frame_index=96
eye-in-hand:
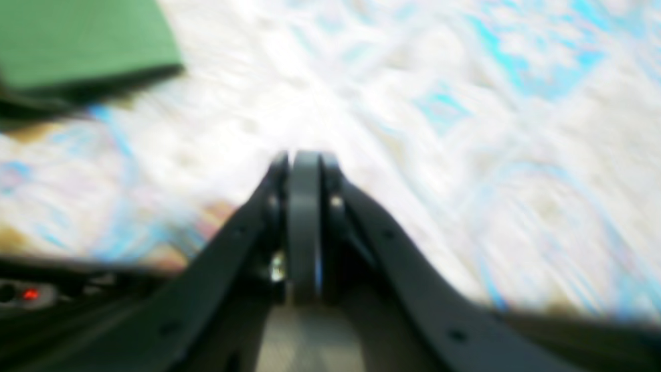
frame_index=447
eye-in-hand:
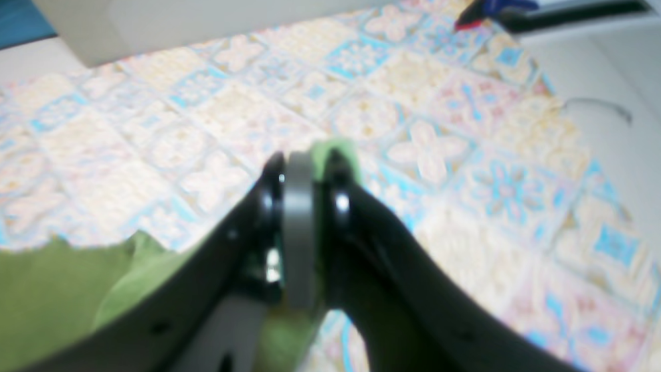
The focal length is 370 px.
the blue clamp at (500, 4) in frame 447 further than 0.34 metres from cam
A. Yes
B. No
A. Yes
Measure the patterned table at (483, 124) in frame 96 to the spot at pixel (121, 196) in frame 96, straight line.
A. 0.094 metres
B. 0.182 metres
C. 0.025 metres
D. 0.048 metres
B. 0.182 metres
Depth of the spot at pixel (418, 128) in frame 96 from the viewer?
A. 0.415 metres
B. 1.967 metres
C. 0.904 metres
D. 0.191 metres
D. 0.191 metres
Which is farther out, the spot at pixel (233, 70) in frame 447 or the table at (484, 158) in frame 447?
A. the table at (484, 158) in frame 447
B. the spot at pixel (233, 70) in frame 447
B. the spot at pixel (233, 70) in frame 447
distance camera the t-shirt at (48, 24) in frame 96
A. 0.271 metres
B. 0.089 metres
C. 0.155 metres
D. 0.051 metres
C. 0.155 metres
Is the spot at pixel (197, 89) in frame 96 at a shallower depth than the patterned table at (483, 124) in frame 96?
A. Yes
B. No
A. Yes
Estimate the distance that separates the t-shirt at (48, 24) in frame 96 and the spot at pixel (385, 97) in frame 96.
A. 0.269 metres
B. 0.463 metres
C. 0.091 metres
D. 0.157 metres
D. 0.157 metres
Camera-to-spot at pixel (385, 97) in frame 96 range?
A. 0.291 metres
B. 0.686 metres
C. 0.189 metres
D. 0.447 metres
C. 0.189 metres
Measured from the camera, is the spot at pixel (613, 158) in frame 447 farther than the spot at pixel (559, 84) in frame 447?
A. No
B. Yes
A. No
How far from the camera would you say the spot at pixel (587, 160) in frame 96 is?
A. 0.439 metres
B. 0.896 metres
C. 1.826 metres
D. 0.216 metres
D. 0.216 metres
